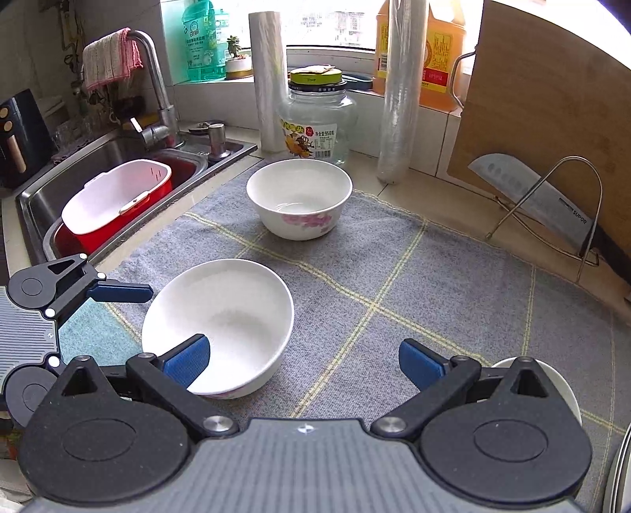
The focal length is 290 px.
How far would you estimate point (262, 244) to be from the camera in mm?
307

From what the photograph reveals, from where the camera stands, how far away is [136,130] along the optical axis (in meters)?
0.49

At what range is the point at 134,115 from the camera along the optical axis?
66.9cm

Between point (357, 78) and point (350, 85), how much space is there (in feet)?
0.16

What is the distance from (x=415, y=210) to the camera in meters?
0.34

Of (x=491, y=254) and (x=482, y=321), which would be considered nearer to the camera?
(x=482, y=321)

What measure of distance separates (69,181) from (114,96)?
0.31m

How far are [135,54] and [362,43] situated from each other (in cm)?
44.9

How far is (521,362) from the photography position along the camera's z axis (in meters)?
0.07

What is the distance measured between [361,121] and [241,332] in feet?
1.20

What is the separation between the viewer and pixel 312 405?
19.6 cm

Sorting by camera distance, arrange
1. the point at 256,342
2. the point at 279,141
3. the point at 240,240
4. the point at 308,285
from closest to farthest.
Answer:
the point at 256,342 < the point at 308,285 < the point at 240,240 < the point at 279,141

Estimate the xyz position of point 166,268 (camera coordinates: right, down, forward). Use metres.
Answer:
(-0.149, -0.003, 0.291)

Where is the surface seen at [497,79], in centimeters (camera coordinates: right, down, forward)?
(21.5, -21.4, 22.4)

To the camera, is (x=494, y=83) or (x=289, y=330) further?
(x=494, y=83)

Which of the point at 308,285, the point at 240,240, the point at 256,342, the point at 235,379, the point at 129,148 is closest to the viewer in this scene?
the point at 235,379

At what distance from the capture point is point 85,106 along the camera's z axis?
67.2 centimetres

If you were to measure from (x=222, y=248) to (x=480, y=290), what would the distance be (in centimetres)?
27.4

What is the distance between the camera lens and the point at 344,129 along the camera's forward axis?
1.197 feet

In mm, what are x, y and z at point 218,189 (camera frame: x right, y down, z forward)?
(-121, -113, 388)

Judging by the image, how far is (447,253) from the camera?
0.955 ft

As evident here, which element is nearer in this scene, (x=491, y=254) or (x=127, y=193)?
(x=491, y=254)

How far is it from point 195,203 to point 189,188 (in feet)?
0.14
